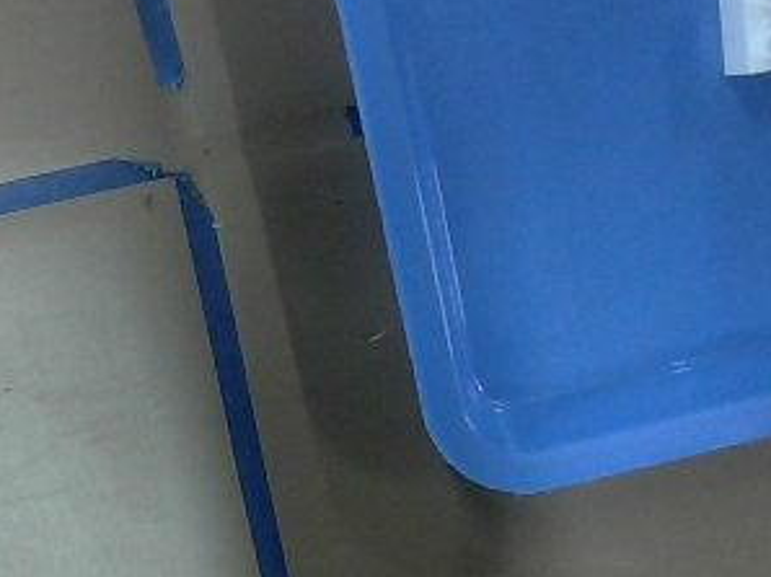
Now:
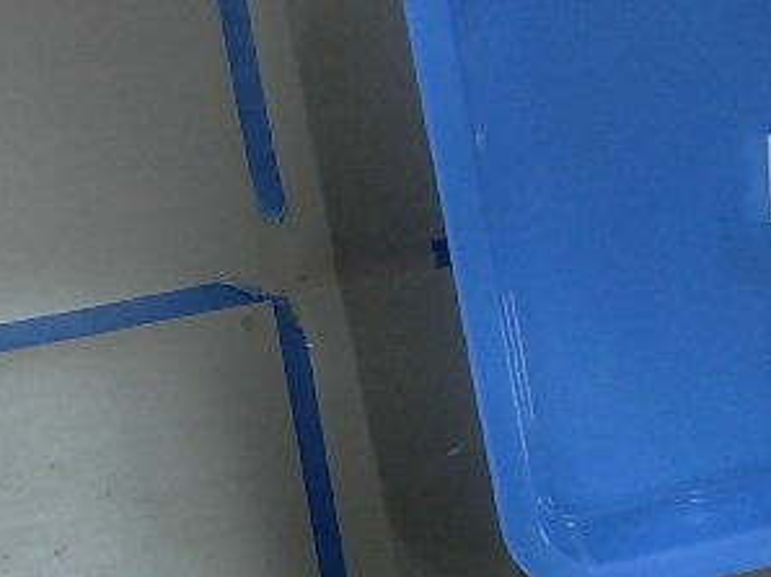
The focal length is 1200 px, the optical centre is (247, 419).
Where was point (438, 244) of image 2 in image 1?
[349, 111]
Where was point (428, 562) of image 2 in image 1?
[350, 455]
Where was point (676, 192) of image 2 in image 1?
[612, 46]
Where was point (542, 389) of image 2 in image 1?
[468, 267]
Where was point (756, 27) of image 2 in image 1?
out of view
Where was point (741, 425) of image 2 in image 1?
[683, 301]
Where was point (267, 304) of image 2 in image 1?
[169, 180]
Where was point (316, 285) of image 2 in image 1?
[221, 159]
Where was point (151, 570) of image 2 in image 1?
[56, 471]
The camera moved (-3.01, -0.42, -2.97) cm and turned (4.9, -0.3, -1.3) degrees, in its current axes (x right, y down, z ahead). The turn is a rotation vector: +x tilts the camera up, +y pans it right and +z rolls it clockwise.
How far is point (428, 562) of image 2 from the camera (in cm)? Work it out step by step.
Same point in image 1: (350, 455)
Lens distortion: small
Without the rotation = (350, 455) rotated by (-4.9, 0.3, 1.3) degrees = (355, 561)
Parallax in x = 355 - 428 = -73 px
Pixels from centre = 355 - 247 = 108 px
Depth = (focal length * move right - pixels from centre * move ahead) / parallax = (1200 * (-3.01) - 108 * (-2.97)) / (-73) = (-3612 - (-320.76)) / (-73) = -3291.24 / (-73) = 45.1 cm
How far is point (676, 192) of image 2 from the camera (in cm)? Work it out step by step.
Same point in image 1: (612, 46)
Lens distortion: small
Without the rotation = (612, 46) rotated by (-4.9, 0.3, 1.3) degrees = (618, 164)
Parallax in x = 618 - 676 = -58 px
Pixels from centre = 618 - 247 = 371 px
Depth = (focal length * move right - pixels from centre * move ahead) / parallax = (1200 * (-3.01) - 371 * (-2.97)) / (-58) = (-3612 - (-1101.87)) / (-58) = -2510.13 / (-58) = 43.3 cm
